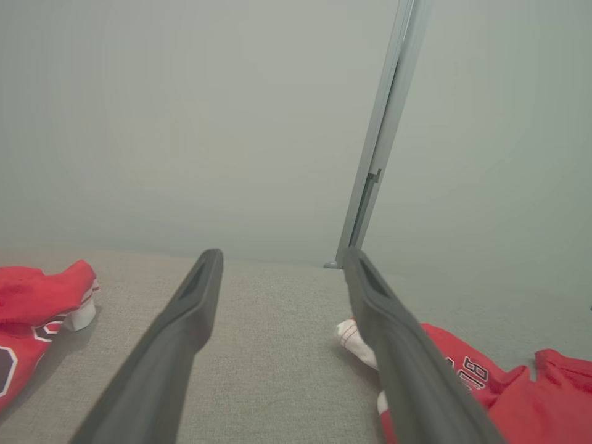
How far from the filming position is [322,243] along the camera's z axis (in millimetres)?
781

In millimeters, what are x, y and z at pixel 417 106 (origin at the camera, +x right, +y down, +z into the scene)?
(273, -261, 704)

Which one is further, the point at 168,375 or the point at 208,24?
the point at 208,24

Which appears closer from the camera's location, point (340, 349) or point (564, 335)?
point (340, 349)

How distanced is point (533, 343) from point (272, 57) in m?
0.638

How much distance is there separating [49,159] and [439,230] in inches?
36.76

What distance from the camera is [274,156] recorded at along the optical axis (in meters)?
0.679

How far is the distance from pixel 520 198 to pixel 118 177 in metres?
1.008

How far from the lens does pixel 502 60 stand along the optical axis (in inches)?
27.22

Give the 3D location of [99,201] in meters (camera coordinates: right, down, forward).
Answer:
(-0.423, -0.045, 0.639)

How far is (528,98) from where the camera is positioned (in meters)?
0.732

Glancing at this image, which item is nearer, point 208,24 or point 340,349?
point 340,349

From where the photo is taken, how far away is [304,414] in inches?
9.09

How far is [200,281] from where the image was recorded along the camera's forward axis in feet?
0.284

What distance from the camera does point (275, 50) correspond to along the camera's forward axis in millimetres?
606

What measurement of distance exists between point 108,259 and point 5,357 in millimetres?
228

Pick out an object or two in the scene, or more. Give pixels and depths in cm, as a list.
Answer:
- garment [559, 394]: 26.9 cm

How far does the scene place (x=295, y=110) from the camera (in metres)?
0.653
